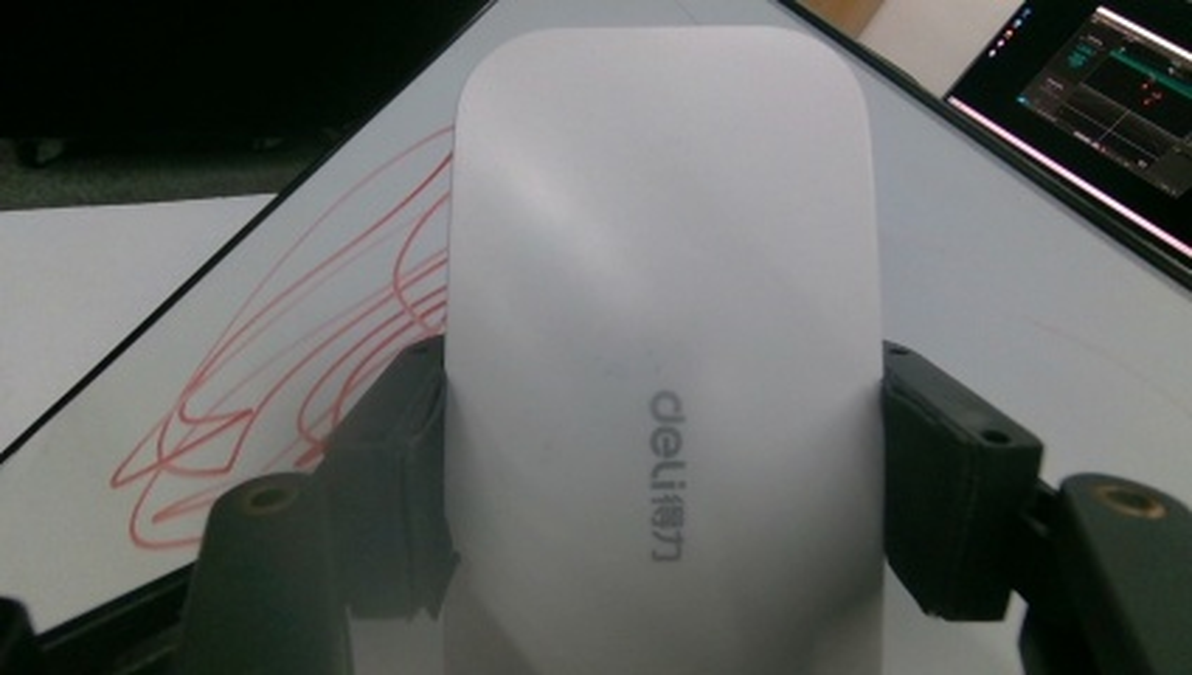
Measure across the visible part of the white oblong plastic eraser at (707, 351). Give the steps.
Real size ≈ 6.0 cm
Opposite edges: (448, 351), (878, 351)
Size in the image = 878 - 448 = 430 px
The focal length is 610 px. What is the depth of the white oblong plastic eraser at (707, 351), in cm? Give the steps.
Distance from the camera = focal length · real size / size in the image = 610 · 6.0 / 430 = 8.5 cm
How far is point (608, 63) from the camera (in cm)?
9.1
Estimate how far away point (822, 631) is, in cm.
8.3
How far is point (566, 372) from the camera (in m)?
0.084
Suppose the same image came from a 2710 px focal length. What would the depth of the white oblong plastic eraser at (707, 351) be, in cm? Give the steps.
Distance from the camera = focal length · real size / size in the image = 2710 · 6.0 / 430 = 37.8 cm
